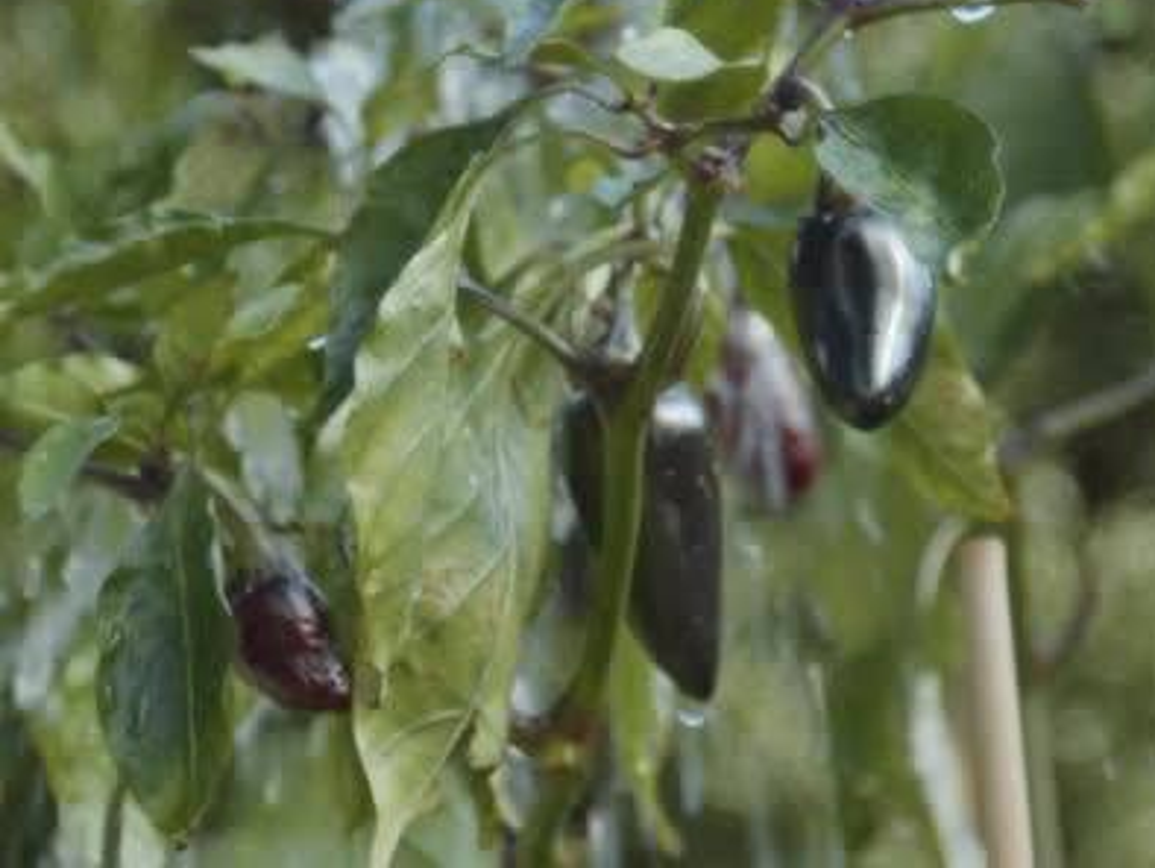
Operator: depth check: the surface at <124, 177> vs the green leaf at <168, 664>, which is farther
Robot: the surface at <124, 177>
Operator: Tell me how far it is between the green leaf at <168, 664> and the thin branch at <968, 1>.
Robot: 0.185 m
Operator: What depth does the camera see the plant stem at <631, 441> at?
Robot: 0.645 m
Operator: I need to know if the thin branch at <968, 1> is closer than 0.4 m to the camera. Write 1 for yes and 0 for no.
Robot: 0
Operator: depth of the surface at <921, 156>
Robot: 0.602 m
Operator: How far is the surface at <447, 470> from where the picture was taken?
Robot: 0.613 m
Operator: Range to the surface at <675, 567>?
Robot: 0.661 m
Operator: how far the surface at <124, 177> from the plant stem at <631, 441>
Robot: 0.157 m
